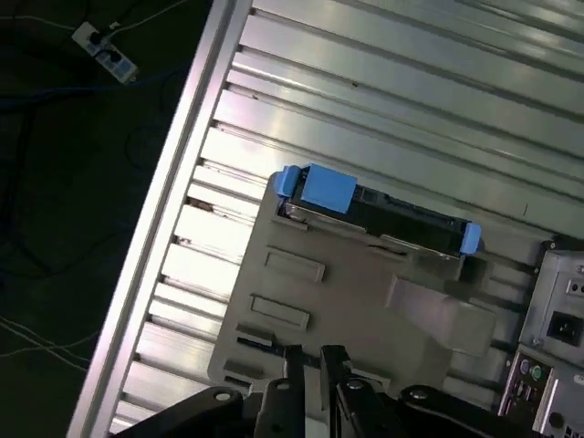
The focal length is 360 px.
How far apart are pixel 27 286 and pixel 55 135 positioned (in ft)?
1.64

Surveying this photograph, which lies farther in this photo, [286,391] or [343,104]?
[343,104]

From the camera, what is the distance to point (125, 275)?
350mm

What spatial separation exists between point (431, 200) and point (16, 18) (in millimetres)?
1472

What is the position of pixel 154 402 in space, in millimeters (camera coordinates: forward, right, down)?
(347, -130, 174)

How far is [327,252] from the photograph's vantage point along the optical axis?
34.2 cm

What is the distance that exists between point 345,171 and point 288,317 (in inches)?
5.90

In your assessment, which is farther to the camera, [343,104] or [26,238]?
[26,238]

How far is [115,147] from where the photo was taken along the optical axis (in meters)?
1.17

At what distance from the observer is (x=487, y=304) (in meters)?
0.35

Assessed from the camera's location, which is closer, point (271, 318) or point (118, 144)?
point (271, 318)

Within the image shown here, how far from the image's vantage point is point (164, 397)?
0.35 m

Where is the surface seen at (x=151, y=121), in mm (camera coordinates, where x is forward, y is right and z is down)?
(1178, -450, -331)

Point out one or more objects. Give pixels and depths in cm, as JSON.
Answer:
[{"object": "disk", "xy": [374, 212], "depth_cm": 19.8}, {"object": "grey holder", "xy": [365, 273], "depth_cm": 34.3}]

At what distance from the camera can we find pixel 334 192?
0.636 feet

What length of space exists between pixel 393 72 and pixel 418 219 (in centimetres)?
21.9

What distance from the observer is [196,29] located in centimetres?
119.4

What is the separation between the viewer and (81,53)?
3.855 ft
